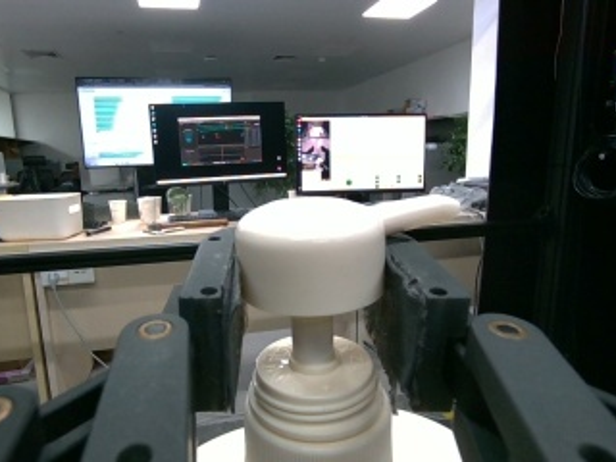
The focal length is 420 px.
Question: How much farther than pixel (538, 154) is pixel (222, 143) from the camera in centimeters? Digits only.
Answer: 48

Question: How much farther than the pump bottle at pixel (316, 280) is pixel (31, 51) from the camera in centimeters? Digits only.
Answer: 442

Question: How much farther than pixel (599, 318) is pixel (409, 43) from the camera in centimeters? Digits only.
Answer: 369

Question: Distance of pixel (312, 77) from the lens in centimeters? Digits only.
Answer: 588

